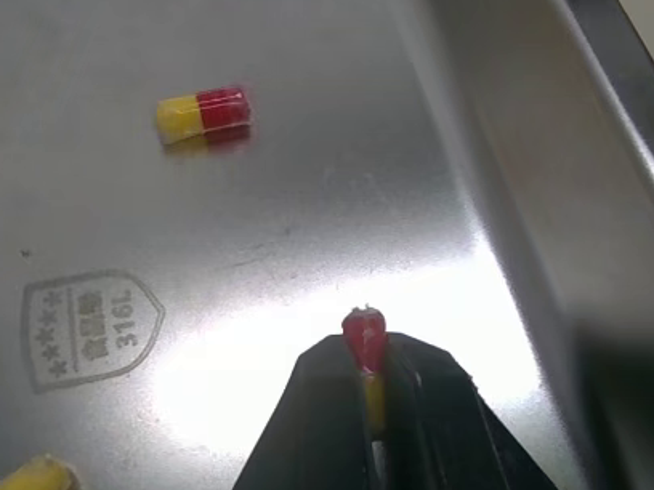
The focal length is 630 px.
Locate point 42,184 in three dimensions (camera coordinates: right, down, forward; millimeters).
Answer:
(-54, -11, 120)

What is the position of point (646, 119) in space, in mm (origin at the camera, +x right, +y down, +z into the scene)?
(50, -19, 101)

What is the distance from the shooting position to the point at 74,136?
126mm

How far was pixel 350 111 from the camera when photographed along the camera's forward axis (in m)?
0.131

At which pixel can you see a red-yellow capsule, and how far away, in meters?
[359,338], 0.100 meters

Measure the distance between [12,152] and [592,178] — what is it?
0.106 meters

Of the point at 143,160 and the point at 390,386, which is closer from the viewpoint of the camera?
the point at 390,386

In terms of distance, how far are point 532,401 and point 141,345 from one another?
0.215 feet

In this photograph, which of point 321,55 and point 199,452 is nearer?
point 199,452

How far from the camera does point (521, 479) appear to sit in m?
0.066

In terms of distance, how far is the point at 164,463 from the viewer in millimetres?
97

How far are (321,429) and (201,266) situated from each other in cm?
5.1

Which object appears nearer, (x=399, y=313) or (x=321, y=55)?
(x=399, y=313)

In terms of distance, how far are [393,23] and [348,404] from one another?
0.092 metres

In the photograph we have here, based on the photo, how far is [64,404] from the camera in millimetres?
101

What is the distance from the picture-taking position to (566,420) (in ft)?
0.325

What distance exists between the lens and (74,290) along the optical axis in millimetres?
110

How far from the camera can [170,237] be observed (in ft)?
0.381
